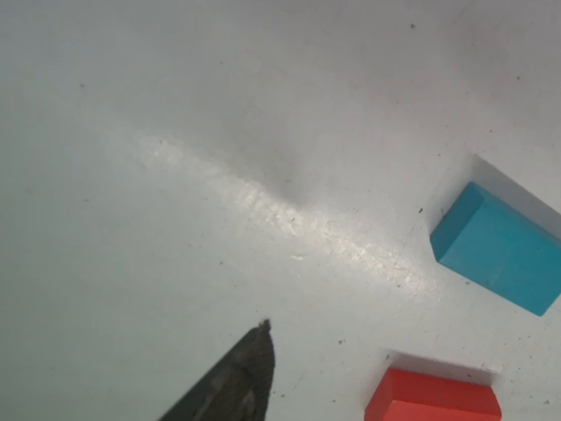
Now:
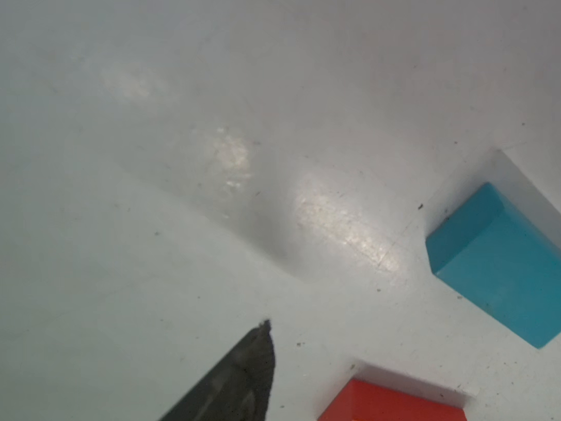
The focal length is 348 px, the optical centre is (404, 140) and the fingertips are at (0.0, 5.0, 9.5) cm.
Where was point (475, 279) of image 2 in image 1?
[473, 262]
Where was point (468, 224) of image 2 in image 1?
[459, 218]
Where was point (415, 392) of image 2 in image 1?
[446, 376]
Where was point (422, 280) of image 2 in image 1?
[434, 272]
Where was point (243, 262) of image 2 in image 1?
[288, 277]
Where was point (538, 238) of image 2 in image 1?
[520, 221]
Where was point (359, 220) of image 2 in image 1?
[374, 229]
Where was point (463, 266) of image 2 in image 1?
[463, 254]
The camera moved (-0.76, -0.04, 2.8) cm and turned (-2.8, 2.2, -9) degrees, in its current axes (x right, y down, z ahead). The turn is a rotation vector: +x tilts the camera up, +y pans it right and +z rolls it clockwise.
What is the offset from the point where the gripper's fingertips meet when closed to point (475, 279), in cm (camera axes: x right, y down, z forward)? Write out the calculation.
Match in image 1: (473, 262)
Lens distortion: small
Without the rotation = (473, 262) rotated by (2.8, -2.2, 9) degrees = (440, 251)
Shift in x = 440 - 475 = -35 px
Pixels from centre = 440 - 404 = 36 px
Depth = (focal length * move right - pixels from centre * move ahead) / shift = (348 * (-0.76) - 36 * 2.8) / (-35) = (-264.48 - 100.8) / (-35) = -365.28 / (-35) = 10.4 cm
Right of the camera: about 2.1 cm
Down from the camera: about 3.9 cm
From the fingertips = (right, down, depth) - fingertips = (2.1, 3.9, 10.4) - (0.0, 5.0, 9.5) = (2.1, -1.1, 0.9) cm
Between the fingers? maybe
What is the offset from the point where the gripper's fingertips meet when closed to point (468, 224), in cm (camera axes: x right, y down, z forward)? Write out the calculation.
Match in image 1: (459, 218)
Lens distortion: small
Without the rotation = (459, 218) rotated by (2.8, -2.2, 9) degrees = (434, 207)
Shift in x = 434 - 468 = -34 px
Pixels from centre = 434 - 404 = 30 px
Depth = (focal length * move right - pixels from centre * move ahead) / shift = (348 * (-0.76) - 30 * 2.8) / (-34) = (-264.48 - 84) / (-34) = -348.48 / (-34) = 10.2 cm
Right of the camera: about 1.9 cm
Down from the camera: about 2.3 cm
From the fingertips = (right, down, depth) - fingertips = (1.9, 2.3, 10.2) - (0.0, 5.0, 9.5) = (1.9, -2.7, 0.7) cm
Between the fingers? no
